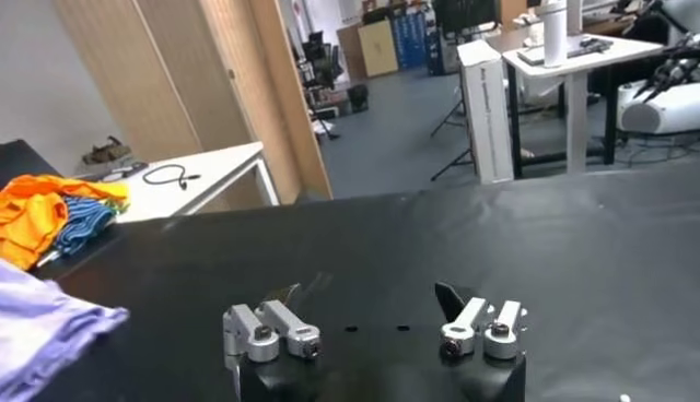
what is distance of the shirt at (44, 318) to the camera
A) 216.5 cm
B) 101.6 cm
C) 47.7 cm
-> C
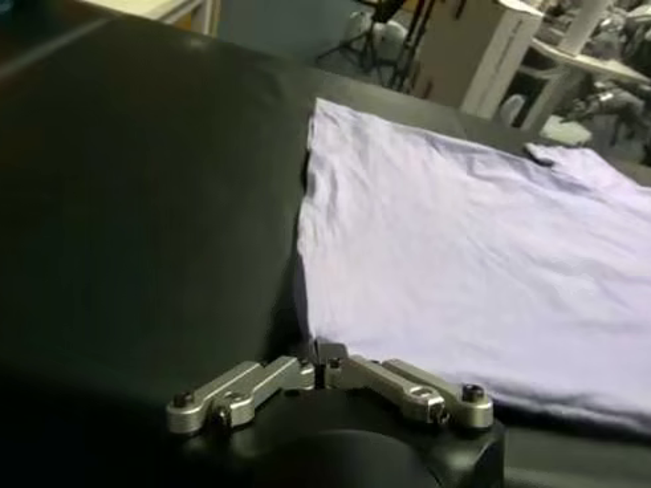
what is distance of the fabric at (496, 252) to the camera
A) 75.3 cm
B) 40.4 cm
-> B
